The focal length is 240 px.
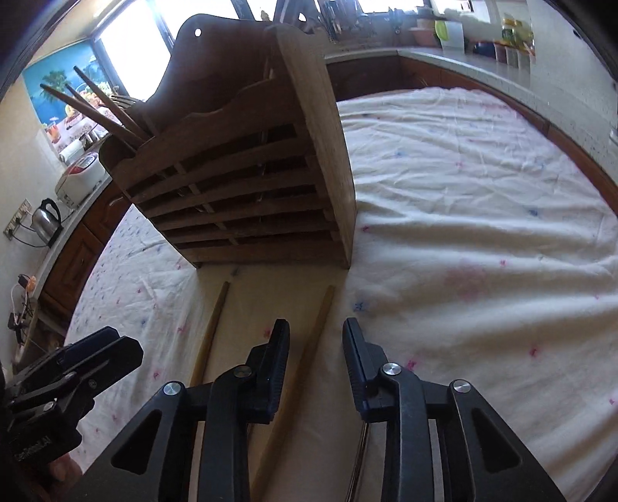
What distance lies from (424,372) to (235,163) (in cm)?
13.5

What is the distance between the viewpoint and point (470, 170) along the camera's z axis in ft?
0.564

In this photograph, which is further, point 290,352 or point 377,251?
point 377,251

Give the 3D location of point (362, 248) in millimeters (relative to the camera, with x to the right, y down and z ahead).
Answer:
(32, -11, 156)

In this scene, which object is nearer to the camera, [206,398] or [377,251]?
[206,398]

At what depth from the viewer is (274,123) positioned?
0.080 m

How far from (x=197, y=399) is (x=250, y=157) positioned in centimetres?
10.0

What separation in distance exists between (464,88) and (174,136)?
646mm

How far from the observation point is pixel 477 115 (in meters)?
0.234

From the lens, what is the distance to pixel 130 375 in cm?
14.3

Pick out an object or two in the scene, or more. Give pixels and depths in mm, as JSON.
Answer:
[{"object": "darker wooden chopstick", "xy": [309, 355], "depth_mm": 123}]

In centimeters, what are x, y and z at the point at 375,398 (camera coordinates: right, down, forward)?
(2.1, 4.5, 7.0)

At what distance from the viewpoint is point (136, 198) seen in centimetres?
12.9

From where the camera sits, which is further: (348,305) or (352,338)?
(348,305)

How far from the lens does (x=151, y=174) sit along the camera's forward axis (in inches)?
4.29

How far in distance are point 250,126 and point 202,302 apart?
135 millimetres

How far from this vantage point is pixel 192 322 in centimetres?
15.9

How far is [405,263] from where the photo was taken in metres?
0.140
